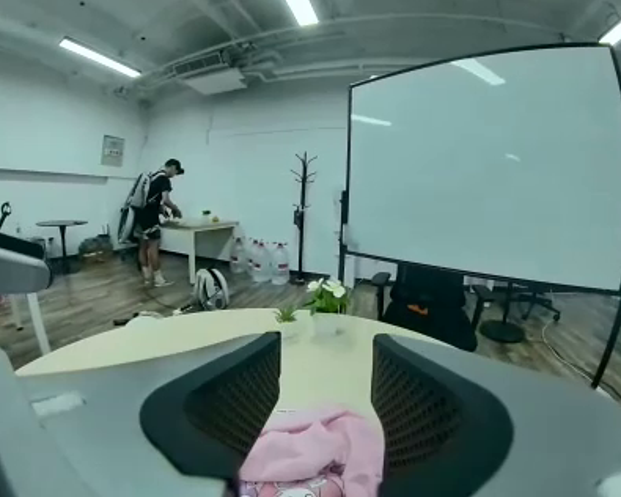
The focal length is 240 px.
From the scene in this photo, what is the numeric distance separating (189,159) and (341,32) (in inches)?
125.39

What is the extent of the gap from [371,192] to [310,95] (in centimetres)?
273.2

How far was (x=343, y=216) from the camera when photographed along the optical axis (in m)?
1.212

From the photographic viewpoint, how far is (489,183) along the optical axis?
719mm

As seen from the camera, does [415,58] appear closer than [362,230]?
No

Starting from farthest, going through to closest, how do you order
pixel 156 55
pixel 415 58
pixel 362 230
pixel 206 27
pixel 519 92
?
pixel 156 55, pixel 206 27, pixel 415 58, pixel 362 230, pixel 519 92

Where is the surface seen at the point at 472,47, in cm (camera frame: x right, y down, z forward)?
(214.8, -263.7, 209.2)

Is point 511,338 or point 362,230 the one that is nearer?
point 362,230

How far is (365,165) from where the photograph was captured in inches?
42.57

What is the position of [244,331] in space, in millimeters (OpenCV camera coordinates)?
(-174, 219, 615)

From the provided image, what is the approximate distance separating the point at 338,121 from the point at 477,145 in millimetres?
2561

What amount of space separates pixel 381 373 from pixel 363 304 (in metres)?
2.576

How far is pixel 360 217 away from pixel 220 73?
10.110ft

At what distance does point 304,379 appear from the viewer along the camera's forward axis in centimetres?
44.0

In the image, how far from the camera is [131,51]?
2.409 metres

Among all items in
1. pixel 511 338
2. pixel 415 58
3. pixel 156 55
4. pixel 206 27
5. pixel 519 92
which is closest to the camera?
pixel 519 92

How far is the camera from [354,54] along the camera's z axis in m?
2.592

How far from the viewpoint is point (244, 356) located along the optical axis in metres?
0.079

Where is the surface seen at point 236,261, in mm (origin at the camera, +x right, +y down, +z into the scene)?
(-1112, 211, 3546)

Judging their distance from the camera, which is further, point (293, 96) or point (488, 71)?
point (293, 96)

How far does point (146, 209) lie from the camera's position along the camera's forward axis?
2.508 meters

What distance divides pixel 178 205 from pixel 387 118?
407.3 centimetres

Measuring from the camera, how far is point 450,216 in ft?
2.776
